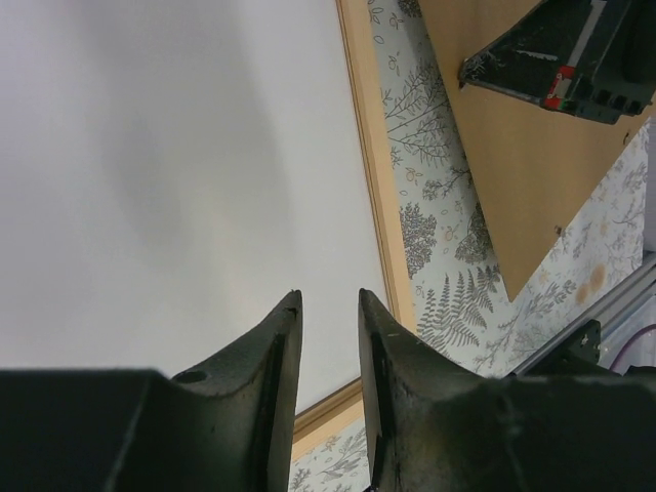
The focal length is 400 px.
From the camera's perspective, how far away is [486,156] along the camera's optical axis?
33.7 centimetres

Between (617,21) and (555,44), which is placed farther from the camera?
(555,44)

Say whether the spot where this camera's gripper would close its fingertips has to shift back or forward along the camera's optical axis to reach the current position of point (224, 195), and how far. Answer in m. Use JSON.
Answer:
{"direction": "forward", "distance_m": 0.092}

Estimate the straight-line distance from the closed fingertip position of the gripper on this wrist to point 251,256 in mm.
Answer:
121

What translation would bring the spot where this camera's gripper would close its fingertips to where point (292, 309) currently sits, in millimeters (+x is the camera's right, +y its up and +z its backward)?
(-10, 1, 28)

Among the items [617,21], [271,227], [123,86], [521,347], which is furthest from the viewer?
[521,347]

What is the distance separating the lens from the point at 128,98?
0.205 m

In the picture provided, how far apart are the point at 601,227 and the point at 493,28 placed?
334 mm

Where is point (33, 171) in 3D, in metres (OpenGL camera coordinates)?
(-0.143, 0.036, -0.189)

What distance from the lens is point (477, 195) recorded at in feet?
1.196

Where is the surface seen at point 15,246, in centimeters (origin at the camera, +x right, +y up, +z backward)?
(-15.3, 0.0, -19.1)

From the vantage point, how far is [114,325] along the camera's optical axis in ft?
0.727

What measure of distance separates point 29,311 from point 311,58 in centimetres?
21.2

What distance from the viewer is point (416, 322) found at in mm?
355

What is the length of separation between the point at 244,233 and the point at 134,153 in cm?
7.6

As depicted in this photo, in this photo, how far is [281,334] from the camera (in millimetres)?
99

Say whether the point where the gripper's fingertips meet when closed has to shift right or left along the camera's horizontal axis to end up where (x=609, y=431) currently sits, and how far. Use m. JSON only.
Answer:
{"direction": "right", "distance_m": 0.023}

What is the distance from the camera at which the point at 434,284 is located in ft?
1.172

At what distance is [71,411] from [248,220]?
0.740 feet

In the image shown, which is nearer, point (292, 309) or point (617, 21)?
point (292, 309)

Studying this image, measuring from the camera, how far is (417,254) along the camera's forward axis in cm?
34.0

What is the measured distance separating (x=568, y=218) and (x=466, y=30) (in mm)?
262

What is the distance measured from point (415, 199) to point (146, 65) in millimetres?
210

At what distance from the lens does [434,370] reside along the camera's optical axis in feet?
0.249

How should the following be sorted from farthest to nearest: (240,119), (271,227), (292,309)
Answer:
(271,227) > (240,119) > (292,309)

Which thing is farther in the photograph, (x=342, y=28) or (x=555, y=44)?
(x=342, y=28)

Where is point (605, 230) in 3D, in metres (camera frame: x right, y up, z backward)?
(0.354, 0.022, -0.519)
